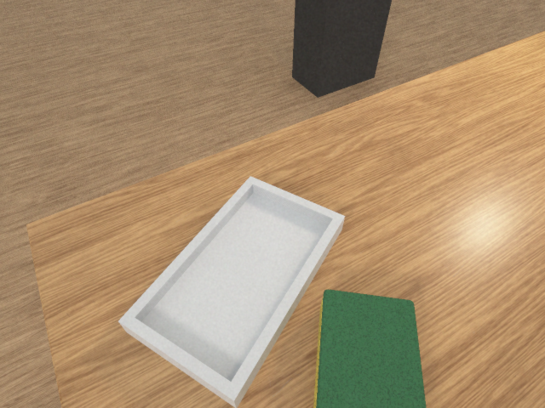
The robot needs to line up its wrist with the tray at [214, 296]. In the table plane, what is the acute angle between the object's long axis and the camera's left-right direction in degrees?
59°
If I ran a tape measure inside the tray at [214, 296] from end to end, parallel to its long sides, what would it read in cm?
16 centimetres
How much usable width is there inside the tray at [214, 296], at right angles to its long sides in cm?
9 centimetres
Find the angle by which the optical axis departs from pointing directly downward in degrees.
42°
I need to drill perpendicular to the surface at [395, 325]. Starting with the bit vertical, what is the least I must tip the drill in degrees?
0°
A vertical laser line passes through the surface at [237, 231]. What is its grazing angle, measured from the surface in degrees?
90°
